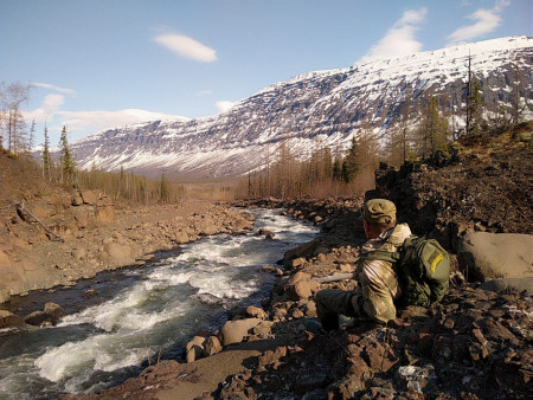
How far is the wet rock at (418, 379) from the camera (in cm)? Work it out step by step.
Opposite edges: (395, 377), (436, 377)
True size ≈ 37.8 cm
Apparent size = 436 - 395 = 41 px
Focal length ≈ 310 px
Depth = focal length · true size / apparent size = 310 · 37.8 / 41 = 285.8 cm
